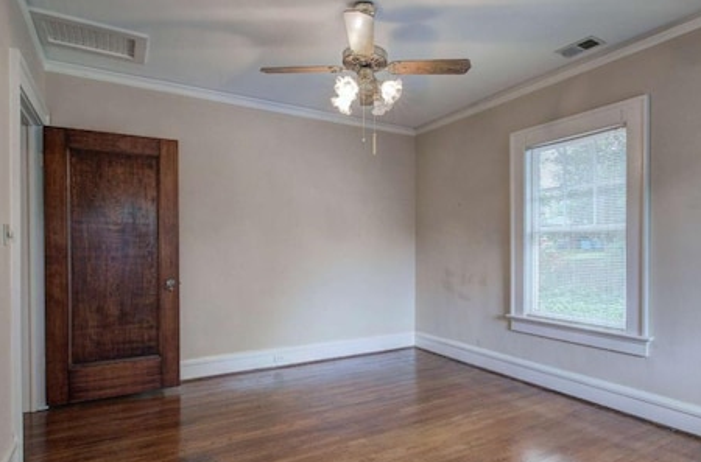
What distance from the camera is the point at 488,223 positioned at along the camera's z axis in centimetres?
444

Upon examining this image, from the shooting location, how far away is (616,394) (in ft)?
10.4

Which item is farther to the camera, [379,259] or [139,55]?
[379,259]

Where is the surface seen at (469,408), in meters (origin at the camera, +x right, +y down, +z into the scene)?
(0.93, 1.38, 3.33)

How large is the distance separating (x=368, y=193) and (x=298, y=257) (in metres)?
1.14

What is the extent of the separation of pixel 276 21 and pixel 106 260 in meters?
2.30

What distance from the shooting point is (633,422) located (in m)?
2.95

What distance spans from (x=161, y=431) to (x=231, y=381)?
1.10 metres

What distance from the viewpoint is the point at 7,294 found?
2471 millimetres

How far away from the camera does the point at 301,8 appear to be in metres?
2.91

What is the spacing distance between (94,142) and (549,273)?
3.91m

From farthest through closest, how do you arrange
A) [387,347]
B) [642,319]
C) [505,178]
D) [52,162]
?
[387,347] → [505,178] → [52,162] → [642,319]

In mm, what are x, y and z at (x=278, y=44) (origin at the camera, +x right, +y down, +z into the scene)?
(-517, -1365, 3405)

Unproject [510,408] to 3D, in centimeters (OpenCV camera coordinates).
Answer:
(125, 138, 330)

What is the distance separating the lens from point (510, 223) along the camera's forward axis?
4.15 meters

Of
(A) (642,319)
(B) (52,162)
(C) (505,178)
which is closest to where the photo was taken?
(A) (642,319)

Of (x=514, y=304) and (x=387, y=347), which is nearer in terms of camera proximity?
(x=514, y=304)

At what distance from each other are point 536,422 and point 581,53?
9.17 ft

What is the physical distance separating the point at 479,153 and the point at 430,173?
820 millimetres

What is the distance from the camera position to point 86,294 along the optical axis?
3.66 meters

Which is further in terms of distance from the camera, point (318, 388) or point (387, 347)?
point (387, 347)

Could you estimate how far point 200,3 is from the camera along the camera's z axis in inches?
115

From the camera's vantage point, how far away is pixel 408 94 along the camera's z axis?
4.35 m
